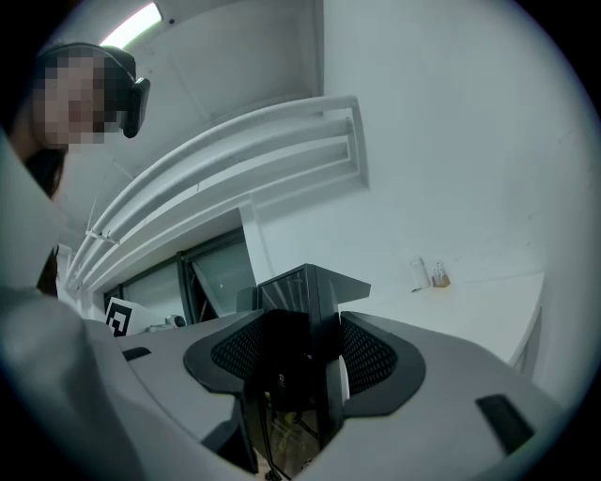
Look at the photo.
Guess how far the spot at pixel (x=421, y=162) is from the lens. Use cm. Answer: That's 50.9 centimetres.
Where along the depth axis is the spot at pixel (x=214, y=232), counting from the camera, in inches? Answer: Somewhere near 47.4 inches.
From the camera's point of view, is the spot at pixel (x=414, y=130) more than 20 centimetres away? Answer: yes
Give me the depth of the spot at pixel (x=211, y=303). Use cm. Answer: That's 136.2 centimetres.
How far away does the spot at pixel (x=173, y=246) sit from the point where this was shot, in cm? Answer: 114.1 centimetres.
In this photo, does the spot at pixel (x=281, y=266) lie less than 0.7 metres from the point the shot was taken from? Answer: no
